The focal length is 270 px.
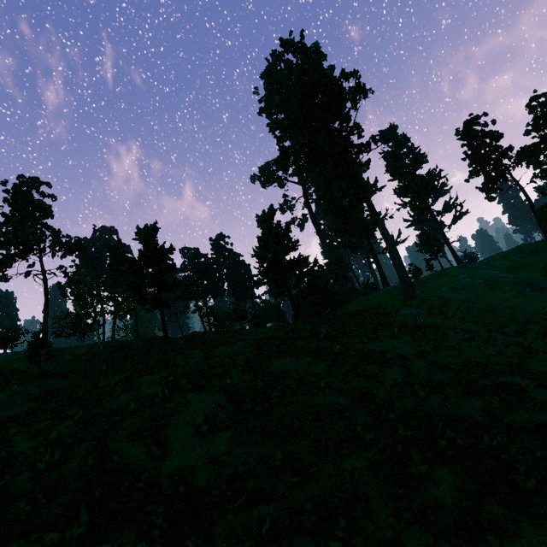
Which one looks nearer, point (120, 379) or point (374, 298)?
point (120, 379)

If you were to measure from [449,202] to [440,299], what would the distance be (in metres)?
38.0

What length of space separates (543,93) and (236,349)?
2456 inches

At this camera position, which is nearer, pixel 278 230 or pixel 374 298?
pixel 278 230

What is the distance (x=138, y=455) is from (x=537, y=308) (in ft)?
120

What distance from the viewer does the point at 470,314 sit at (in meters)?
28.2

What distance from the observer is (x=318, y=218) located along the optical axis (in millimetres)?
78438

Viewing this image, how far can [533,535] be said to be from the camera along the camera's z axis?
5648 millimetres

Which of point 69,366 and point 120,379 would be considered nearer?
point 120,379

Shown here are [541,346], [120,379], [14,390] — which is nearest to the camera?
[120,379]

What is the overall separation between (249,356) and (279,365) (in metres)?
2.92

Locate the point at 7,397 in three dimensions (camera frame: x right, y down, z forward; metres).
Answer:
(-15.15, 7.03, 15.56)

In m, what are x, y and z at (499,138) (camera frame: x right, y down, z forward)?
(33.09, -19.70, 40.03)

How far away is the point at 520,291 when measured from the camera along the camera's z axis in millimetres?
32188

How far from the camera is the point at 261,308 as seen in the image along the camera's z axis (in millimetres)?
48844

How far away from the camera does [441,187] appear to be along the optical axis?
6162cm

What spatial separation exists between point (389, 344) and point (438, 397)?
8.31 meters

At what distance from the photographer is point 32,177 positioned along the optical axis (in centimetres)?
5028

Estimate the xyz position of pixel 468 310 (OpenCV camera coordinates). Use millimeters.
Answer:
(20351, 3874, 28500)

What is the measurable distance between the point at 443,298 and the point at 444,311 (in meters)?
4.60

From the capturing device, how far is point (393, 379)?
12.7m

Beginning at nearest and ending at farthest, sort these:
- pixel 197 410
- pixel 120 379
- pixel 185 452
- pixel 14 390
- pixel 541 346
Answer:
1. pixel 185 452
2. pixel 197 410
3. pixel 120 379
4. pixel 14 390
5. pixel 541 346

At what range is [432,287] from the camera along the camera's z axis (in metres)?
41.7
